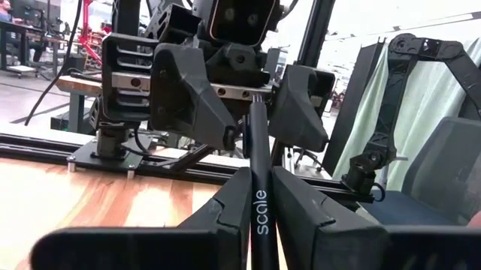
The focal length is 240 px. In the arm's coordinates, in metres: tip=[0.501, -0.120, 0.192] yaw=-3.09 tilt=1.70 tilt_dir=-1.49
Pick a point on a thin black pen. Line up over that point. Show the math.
Thin black pen: pixel (258, 202)
Where the gripper would land: (264, 179)
Offset right in the picture ~ -0.003 m
Offset up in the picture ~ -0.018 m
Picture right, in the arm's axes = (cos(yaw), sin(yaw)) = (cos(-3.09), sin(-3.09)) = (-0.999, -0.052)
Picture up, in the arm's axes = (-sin(yaw), cos(yaw)) = (0.052, -0.999)
Move = offset right * picture right + offset up * picture up = -0.003 * (-0.999, -0.052) + (-0.018) * (0.052, -0.999) = (0.002, 0.018) m
New position = tip + move = (0.501, -0.120) + (0.002, 0.018) = (0.503, -0.102) m
Length of the move = sqrt(0.002**2 + 0.018**2) = 0.018 m
Already lined up (within 0.02 m)? 0.018 < 0.02, so yes
